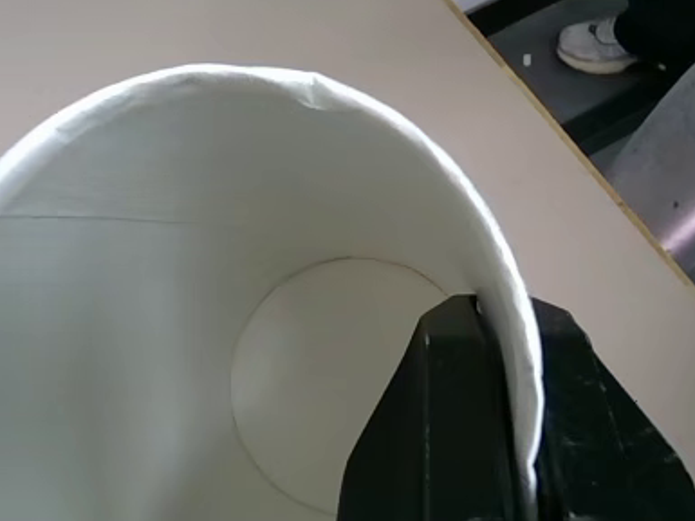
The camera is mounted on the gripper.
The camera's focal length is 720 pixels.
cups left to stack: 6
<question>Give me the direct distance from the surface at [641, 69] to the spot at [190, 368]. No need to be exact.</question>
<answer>45 in</answer>
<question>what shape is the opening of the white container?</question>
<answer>round, like a circle</answer>
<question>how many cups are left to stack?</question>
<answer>There are 6 cups left to stack.</answer>
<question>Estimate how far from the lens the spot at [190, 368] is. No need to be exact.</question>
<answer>5 in</answer>
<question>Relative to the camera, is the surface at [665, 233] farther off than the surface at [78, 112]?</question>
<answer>yes</answer>
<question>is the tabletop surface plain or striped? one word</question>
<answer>Plain</answer>
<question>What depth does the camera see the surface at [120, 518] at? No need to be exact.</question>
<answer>4 in</answer>
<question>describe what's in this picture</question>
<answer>A black gripper is holding the rim of an empty white paper cup over a pale tabletop, with someone's shoe visible in the top right corner.</answer>
